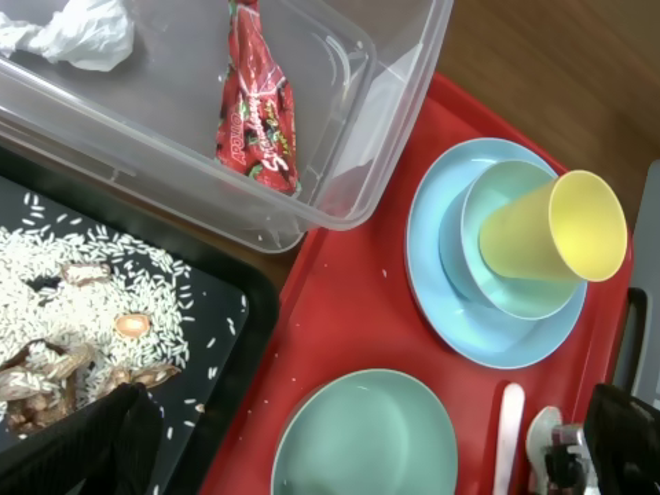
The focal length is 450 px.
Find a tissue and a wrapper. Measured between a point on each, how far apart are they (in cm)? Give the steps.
Tissue: at (63, 32), depth: about 23.8 cm
Wrapper: at (256, 102), depth: about 29.5 cm
Difference in the image plane: about 9.1 cm
Depth difference = 29.5 - 23.8 = 5.7 cm
Total distance = sqrt(difference in the image plane^2 + depth difference^2) = sqrt(9.1^2 + 5.7^2) = 10.7 cm
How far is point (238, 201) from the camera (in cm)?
28.3
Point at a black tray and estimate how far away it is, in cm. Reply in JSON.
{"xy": [15, 179], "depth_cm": 24.2}
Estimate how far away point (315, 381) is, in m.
0.302
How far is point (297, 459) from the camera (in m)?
0.288
